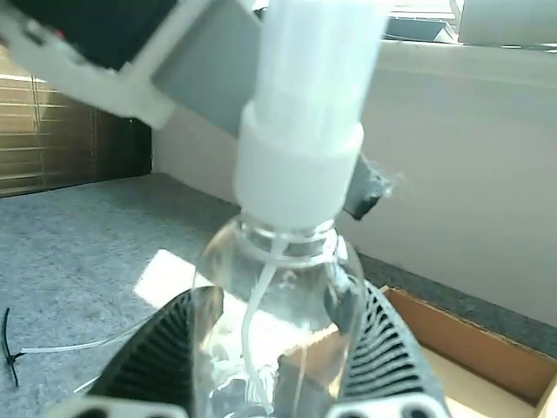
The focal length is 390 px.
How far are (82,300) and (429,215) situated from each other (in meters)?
0.391

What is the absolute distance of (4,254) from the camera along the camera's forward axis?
0.450m

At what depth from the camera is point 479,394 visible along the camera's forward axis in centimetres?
31.8

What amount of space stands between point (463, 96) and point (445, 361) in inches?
10.62

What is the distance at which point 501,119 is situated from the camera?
1.328 ft

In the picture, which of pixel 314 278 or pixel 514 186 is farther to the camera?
pixel 514 186

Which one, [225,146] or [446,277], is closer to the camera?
[446,277]

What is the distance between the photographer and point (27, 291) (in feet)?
1.283

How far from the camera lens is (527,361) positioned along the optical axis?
1.026 feet

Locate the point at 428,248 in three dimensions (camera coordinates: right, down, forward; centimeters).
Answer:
(17.3, 4.8, 48.6)

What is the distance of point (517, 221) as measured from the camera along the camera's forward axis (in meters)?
0.420

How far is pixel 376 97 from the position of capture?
478mm

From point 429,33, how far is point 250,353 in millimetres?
425

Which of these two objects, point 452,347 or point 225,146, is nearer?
point 452,347

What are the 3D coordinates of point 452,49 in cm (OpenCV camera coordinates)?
(16.4, -16.0, 39.5)

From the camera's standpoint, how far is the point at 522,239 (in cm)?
42.2

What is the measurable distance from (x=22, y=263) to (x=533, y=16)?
569mm

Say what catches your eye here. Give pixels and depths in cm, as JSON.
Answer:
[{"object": "bottle", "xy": [278, 288], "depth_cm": 9.2}]
